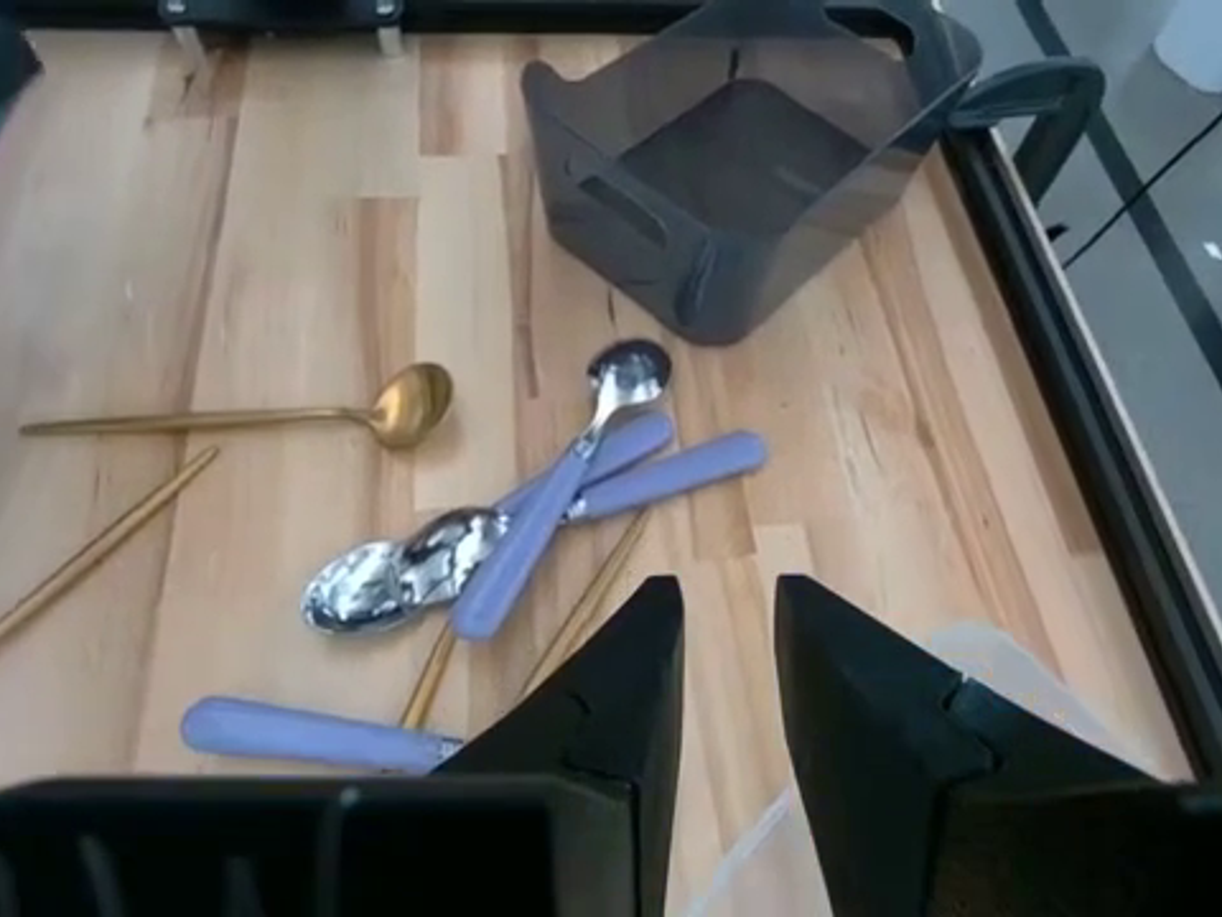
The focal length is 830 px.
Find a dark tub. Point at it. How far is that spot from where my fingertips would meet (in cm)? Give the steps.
Where the fingertips would meet: at (745, 602), depth ≈ 10.9 cm
Dark tub: at (729, 154), depth ≈ 45.4 cm
Forward = object depth − fingertip depth = 45.4 − 10.9 = 34.5 cm
Right of the fingertips ≈ 2.5 cm
Down from the fingertips ≈ -18.8 cm
Straight-line distance = √(forward² + right² + down²) = √(34.5² + 2.5² + (-18.8)²) = 39.4 cm
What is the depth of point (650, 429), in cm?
36.0
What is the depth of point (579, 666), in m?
0.077
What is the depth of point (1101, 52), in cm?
189.5
